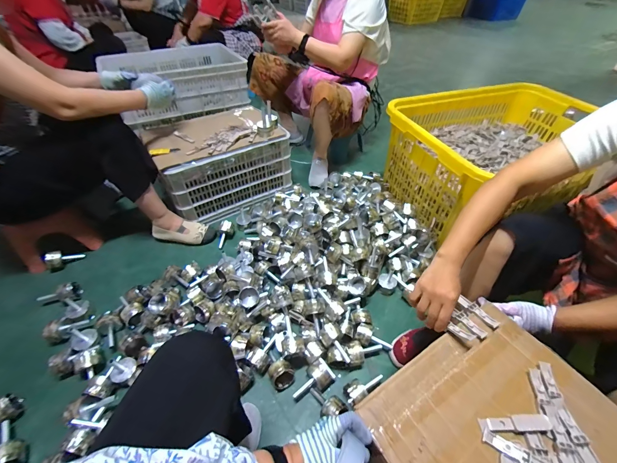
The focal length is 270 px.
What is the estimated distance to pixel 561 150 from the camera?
521mm

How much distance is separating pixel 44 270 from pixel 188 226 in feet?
1.755

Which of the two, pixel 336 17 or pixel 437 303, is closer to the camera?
pixel 437 303

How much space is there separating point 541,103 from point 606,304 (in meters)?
1.175

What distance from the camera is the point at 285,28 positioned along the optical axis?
1094 mm

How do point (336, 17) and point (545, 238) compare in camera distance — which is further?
point (336, 17)

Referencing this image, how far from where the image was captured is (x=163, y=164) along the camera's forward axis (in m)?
0.959

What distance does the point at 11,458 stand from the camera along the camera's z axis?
61.0cm

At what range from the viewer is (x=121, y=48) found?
5.844 ft

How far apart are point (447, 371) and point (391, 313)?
406mm

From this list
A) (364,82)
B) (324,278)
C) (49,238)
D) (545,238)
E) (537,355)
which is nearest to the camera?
(537,355)

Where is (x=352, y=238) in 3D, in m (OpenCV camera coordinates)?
(0.152, 0.024, 0.937)

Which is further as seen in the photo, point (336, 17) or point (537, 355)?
point (336, 17)

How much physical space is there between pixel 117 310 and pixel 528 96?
76.55 inches

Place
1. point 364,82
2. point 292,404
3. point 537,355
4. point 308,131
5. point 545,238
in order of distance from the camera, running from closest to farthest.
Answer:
point 537,355 < point 545,238 < point 292,404 < point 364,82 < point 308,131

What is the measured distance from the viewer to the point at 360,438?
0.418 meters

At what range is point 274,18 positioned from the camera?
1.071m

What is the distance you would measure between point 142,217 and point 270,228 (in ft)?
2.274

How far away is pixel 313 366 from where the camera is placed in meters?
0.738

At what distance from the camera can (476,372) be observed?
490 mm

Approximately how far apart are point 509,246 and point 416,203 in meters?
0.548

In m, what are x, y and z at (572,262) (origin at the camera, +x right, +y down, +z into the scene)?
(0.594, 0.070, 0.616)

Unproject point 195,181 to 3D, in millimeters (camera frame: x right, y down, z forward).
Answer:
(-427, -187, 1032)
